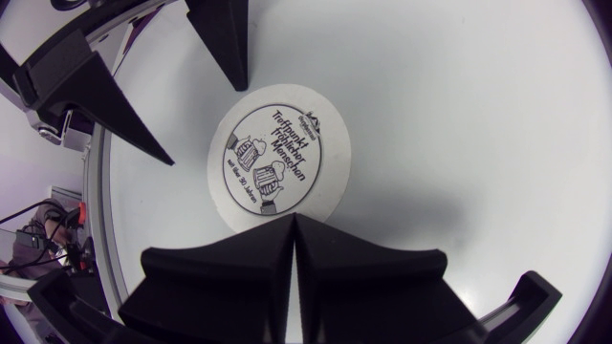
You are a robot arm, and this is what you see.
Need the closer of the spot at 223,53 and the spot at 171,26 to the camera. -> The nearer one is the spot at 223,53.
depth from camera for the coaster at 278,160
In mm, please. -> 129mm from the camera.
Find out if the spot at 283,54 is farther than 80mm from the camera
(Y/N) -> Y
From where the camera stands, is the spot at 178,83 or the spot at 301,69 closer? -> It looks like the spot at 301,69 is nearer.
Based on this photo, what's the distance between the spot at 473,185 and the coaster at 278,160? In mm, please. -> It's about 111mm.
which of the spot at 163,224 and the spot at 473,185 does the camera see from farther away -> The spot at 163,224 is the farther one.
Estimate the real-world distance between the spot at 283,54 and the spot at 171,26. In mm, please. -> About 283mm, straight-line.
